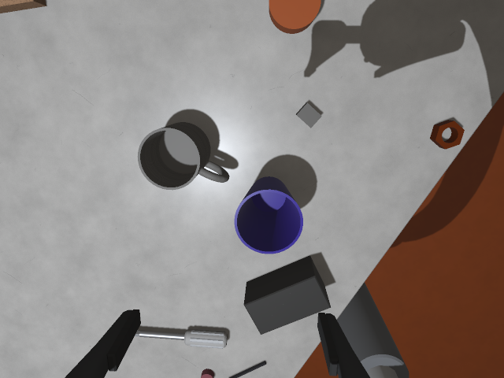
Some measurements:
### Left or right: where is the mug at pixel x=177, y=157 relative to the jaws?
Left

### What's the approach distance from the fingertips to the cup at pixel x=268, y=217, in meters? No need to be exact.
0.35 meters

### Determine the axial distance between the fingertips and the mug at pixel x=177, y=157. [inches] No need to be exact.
15 inches

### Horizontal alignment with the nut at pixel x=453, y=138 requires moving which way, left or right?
Right

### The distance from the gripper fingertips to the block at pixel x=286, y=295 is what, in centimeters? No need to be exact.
37 centimeters

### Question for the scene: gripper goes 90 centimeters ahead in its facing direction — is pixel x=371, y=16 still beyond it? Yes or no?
No

